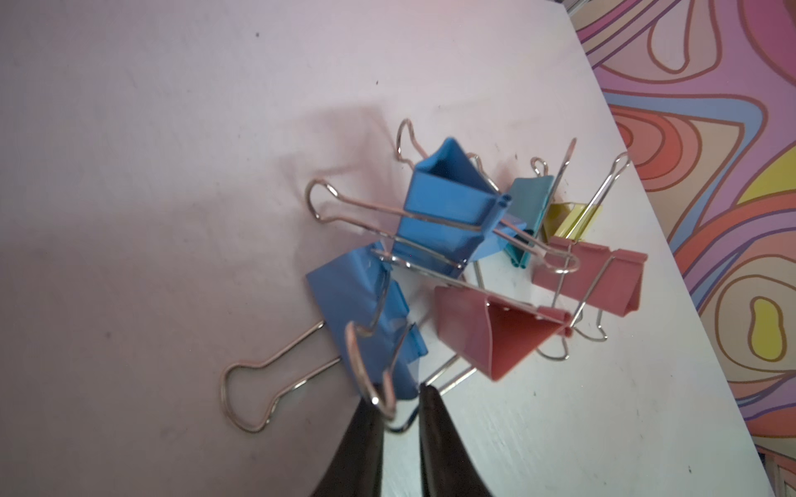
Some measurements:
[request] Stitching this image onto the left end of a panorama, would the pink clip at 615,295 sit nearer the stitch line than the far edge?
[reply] Yes.
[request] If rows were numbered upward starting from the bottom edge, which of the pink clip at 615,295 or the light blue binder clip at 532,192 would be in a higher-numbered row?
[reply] The light blue binder clip.
